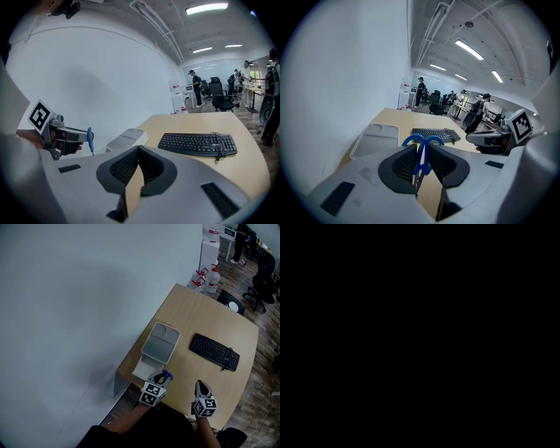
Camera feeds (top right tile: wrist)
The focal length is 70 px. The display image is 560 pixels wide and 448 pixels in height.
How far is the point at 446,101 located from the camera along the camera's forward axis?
8.994 feet

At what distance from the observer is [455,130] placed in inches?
27.00

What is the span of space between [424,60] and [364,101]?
5494mm

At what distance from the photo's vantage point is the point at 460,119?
11.069 ft

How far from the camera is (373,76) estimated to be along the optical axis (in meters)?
0.420

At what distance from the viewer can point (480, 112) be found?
1.375 meters

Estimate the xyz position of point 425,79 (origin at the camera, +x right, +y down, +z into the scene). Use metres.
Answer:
(0.302, -2.546, 4.809)

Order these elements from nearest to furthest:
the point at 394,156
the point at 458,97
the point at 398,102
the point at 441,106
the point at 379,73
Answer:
1. the point at 394,156
2. the point at 379,73
3. the point at 398,102
4. the point at 441,106
5. the point at 458,97

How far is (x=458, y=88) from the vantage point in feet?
16.907

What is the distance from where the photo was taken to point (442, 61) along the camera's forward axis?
4155mm

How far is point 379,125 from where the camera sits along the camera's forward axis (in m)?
0.361

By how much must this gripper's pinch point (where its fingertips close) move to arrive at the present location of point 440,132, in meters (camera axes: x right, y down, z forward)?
(0.160, 0.131, 0.443)

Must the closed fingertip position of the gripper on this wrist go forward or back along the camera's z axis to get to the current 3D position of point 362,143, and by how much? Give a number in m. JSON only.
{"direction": "forward", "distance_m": 0.112}

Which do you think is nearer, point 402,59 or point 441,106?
point 402,59

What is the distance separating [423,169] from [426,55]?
5.390 meters

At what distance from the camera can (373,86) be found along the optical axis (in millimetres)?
450

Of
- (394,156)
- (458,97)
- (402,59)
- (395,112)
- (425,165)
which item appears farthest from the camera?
(458,97)

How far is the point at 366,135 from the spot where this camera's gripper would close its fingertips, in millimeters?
330

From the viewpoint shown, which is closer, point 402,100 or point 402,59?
point 402,59

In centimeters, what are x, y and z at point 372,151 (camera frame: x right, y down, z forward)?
(-19.6, 16.3, 21.0)

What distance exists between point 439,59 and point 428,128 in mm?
5234

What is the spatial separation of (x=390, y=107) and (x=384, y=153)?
120.7 cm

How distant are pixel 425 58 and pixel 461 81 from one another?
11.656 ft

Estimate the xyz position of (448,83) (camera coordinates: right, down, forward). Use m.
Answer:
(2.279, -2.326, 5.018)

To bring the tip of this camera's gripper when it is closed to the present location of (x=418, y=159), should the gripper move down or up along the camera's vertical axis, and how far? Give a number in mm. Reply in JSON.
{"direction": "down", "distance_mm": 27}

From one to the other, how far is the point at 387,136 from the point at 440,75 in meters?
5.644

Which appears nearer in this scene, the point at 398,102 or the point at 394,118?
the point at 394,118
